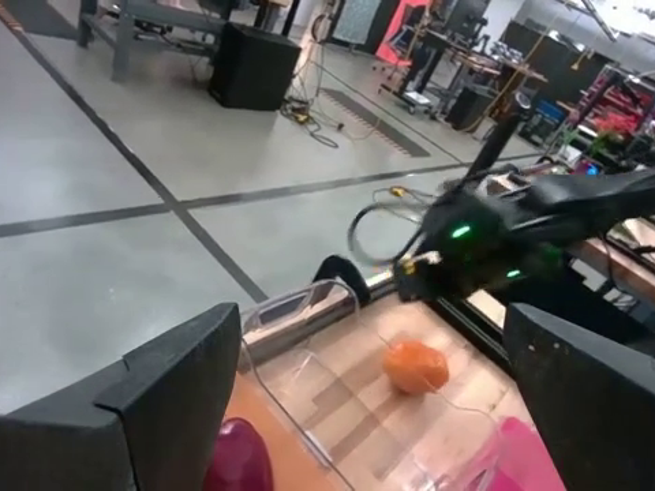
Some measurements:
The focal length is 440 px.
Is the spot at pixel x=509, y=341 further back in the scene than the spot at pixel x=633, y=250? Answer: Nope.
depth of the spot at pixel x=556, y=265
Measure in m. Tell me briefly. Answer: About 0.46 meters.
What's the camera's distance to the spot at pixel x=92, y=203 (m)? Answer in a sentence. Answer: It's roughly 1.95 meters from the lens.
